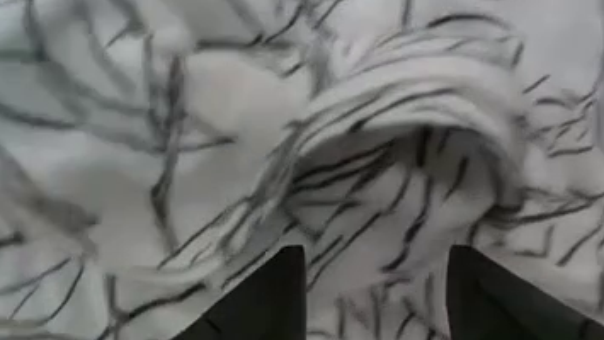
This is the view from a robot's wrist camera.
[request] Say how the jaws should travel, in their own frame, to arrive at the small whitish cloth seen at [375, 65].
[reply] 0.4 centimetres to the right, 3.3 centimetres up, 5.2 centimetres forward
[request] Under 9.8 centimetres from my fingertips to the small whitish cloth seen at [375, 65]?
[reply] Yes
